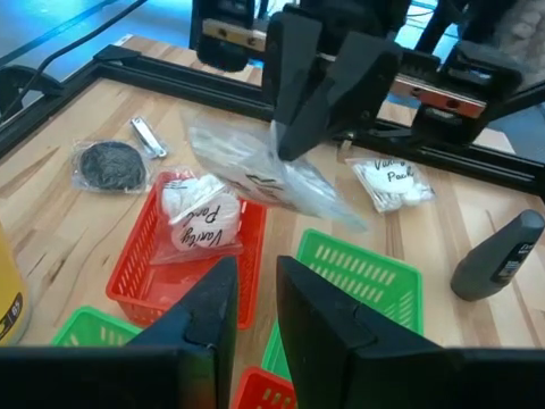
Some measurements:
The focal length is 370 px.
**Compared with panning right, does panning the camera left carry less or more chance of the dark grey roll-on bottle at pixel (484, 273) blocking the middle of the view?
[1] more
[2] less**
[2]

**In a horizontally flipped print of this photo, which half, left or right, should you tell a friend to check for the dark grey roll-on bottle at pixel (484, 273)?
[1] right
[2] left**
[2]

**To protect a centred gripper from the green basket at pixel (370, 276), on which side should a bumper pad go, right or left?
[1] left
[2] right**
[2]

